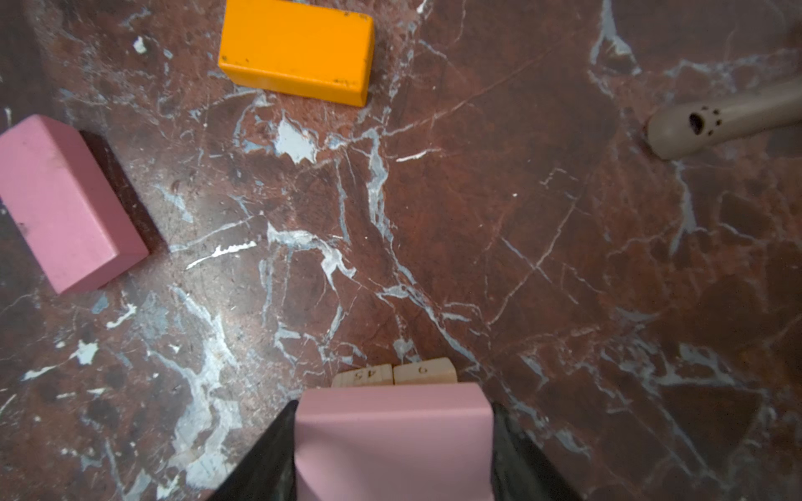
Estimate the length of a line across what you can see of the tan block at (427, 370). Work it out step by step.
Real size: about 2.5 cm
Endpoints: (393, 372), (455, 370)
Apparent size = sqrt((455 - 393)^2 + (372 - 370)^2) = 62 px
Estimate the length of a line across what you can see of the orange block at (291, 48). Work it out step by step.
Real size: about 5.9 cm
Endpoints: (222, 36), (371, 62)
Apparent size = sqrt((371 - 222)^2 + (62 - 36)^2) = 151 px
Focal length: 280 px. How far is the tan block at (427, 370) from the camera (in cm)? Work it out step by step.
Depth = focal length * real size / apparent size = 280 * 2.5 / 62 = 11.3 cm
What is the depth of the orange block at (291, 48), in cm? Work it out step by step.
Depth = focal length * real size / apparent size = 280 * 5.9 / 151 = 10.9 cm
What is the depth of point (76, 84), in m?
0.123
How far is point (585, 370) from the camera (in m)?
0.127
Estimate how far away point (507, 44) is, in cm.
12.6
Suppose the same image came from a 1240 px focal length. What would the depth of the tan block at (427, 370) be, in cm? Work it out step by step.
Depth = focal length * real size / apparent size = 1240 * 2.5 / 62 = 50.0 cm
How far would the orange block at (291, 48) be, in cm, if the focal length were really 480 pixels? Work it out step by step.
Depth = focal length * real size / apparent size = 480 * 5.9 / 151 = 18.8 cm
